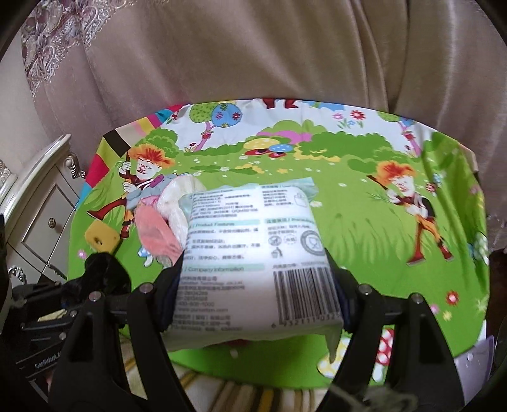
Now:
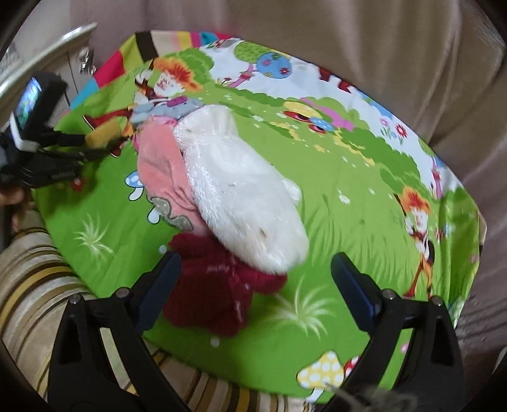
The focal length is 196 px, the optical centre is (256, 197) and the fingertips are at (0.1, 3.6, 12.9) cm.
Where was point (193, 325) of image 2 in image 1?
[211, 343]
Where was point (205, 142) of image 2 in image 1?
[180, 207]
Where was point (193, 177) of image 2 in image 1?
[178, 235]
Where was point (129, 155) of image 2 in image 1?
[135, 233]
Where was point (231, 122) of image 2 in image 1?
[197, 184]
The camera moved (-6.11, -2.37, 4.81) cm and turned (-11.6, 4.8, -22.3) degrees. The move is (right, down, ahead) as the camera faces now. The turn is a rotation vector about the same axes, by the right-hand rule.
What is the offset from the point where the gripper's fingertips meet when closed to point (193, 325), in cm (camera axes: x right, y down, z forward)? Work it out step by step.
In image 1: (211, 343)
Lens distortion: too large to triangulate
Estimated depth ≈ 14.7 cm
Right of the camera ≈ -5.9 cm
Down from the camera ≈ 12.0 cm
From the fingertips = (right, down, depth) - fingertips = (-5.9, 12.0, 14.7) - (0.1, 3.6, 12.9) = (-6.0, 8.4, 1.8) cm
Between the fingers? no
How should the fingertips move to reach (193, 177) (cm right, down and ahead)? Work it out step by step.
In image 1: (178, 235)
Lens distortion: too large to triangulate
Estimated depth ≈ 17.3 cm
Right of the camera ≈ -5.8 cm
Down from the camera ≈ -1.8 cm
From the fingertips = (right, down, depth) - fingertips = (-5.8, -1.8, 17.3) - (0.1, 3.6, 12.9) = (-5.9, -5.4, 4.4) cm
Between the fingers? no
